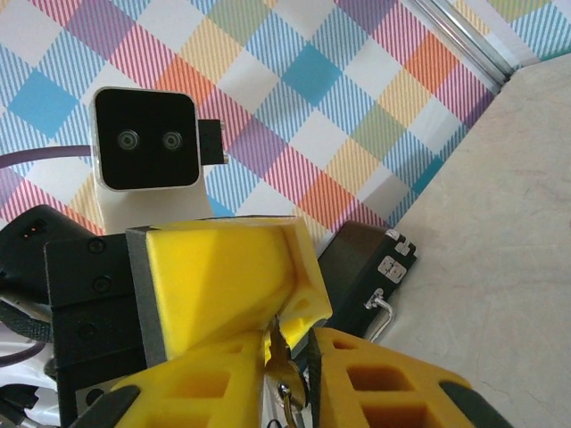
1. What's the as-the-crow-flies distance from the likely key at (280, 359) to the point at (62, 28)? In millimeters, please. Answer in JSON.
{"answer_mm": 734}
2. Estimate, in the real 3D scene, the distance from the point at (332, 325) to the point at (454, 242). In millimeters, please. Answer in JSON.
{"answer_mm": 211}
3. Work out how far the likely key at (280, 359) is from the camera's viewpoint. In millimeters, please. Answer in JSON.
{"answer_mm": 93}
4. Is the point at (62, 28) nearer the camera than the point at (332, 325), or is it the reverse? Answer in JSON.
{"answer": "point at (332, 325)"}
